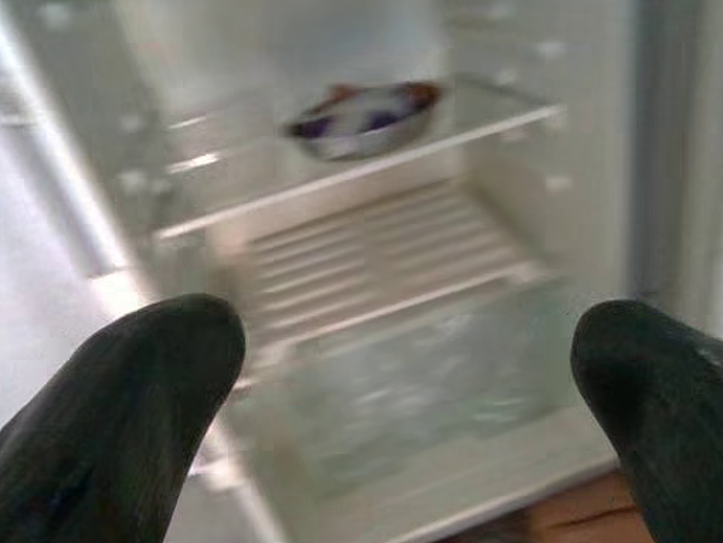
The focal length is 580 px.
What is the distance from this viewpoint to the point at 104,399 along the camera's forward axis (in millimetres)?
64

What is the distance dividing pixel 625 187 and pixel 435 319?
0.777ft

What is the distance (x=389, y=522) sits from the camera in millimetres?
661

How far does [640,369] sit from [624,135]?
43.9 centimetres

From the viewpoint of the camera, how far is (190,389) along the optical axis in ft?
0.278

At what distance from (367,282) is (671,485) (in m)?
0.548

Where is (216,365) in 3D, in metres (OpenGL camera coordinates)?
(-0.024, -0.015, -0.094)

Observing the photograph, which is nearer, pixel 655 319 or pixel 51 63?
pixel 655 319

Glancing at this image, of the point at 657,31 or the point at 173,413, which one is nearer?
the point at 173,413

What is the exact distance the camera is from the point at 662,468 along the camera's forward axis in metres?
0.077

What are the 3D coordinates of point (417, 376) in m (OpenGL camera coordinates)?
(0.065, -0.123, -0.671)

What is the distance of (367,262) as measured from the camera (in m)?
0.652

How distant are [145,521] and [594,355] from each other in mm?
71

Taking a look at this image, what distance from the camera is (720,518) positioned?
0.215 ft

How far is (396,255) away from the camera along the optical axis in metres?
0.649

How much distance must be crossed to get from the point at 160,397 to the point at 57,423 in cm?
1.5

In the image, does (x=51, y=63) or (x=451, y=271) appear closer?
(x=51, y=63)

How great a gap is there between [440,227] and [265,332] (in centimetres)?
23.5

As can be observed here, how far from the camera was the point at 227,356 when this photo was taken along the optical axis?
0.099 metres

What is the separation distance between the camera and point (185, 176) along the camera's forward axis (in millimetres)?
524

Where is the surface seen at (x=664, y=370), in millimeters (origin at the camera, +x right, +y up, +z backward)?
(40, -13, -75)

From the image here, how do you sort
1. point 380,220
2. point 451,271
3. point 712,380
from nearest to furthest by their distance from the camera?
point 712,380, point 451,271, point 380,220

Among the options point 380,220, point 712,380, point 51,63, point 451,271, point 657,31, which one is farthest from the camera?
point 380,220
